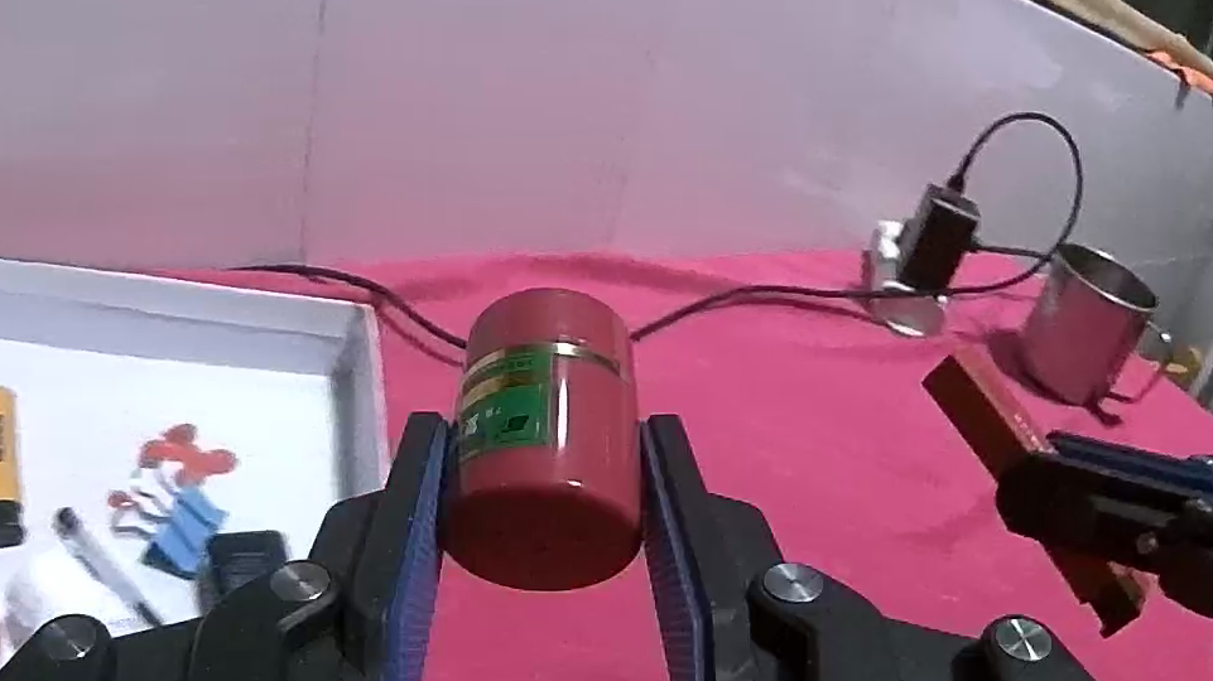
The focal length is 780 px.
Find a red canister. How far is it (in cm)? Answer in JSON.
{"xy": [545, 512], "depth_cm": 9.6}
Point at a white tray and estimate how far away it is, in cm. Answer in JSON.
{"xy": [104, 360], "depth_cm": 31.6}
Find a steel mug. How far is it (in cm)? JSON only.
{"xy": [1092, 313], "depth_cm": 42.8}
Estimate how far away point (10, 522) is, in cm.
21.7
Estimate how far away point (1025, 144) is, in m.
0.65
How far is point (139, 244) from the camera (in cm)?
38.0
